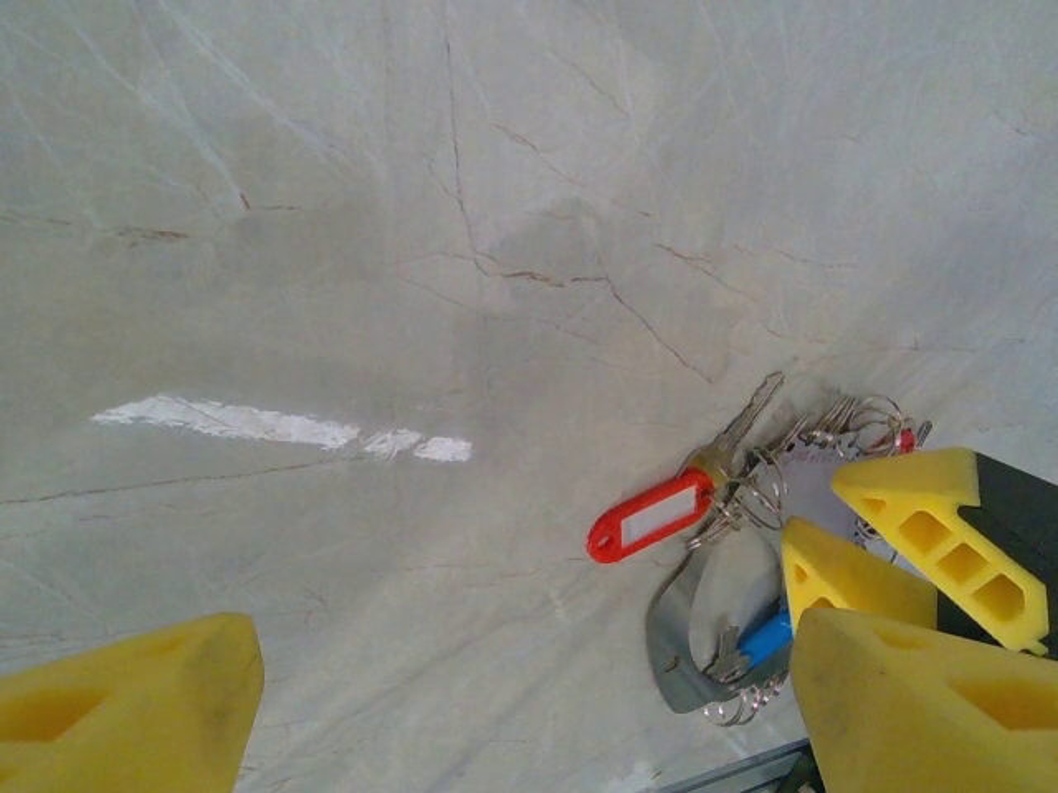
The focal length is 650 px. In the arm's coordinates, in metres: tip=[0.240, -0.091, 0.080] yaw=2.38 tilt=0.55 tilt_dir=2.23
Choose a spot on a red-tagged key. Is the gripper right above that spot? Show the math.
Red-tagged key: at (678, 503)
Where the gripper would land: (364, 429)
Gap right in the image ≈ 0.098 m
Gap up in the image ≈ -0.062 m
Image right, in the arm's axes = (cos(yaw), sin(yaw)) = (cos(2.38), sin(2.38)) = (-0.724, 0.690)
Image up, in the arm's axes = (-sin(yaw), cos(yaw)) = (-0.690, -0.724)
Move = gap right × image right + gap up × image up = 0.098 × (-0.724, 0.690) + (-0.062) × (-0.690, -0.724) = (-0.028, 0.113) m
New position = tip + move = (0.240, -0.091) + (-0.028, 0.113) = (0.212, 0.022) m
Length of the move = √((-0.028)² + 0.113²) = 0.116 m
Lined up (within 0.02 m)? 0.116 ≥ 0.02, so no
